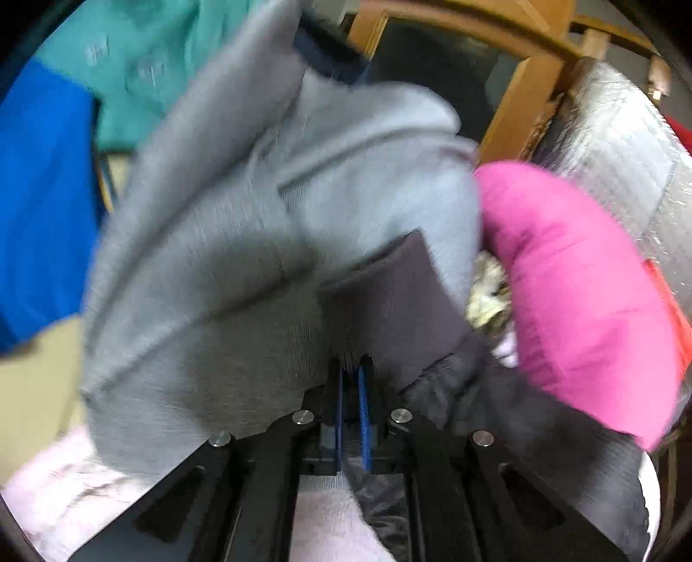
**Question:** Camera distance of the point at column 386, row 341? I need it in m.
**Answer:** Roughly 0.122m.

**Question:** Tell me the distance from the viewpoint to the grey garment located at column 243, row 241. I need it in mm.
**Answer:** Around 121mm.

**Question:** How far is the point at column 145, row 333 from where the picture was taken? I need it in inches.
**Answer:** 4.3in.

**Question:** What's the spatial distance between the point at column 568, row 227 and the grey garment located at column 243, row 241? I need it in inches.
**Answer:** About 8.0in.

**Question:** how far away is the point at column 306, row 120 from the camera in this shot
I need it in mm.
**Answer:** It's 146mm away.

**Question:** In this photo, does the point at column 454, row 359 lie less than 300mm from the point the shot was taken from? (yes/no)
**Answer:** Yes

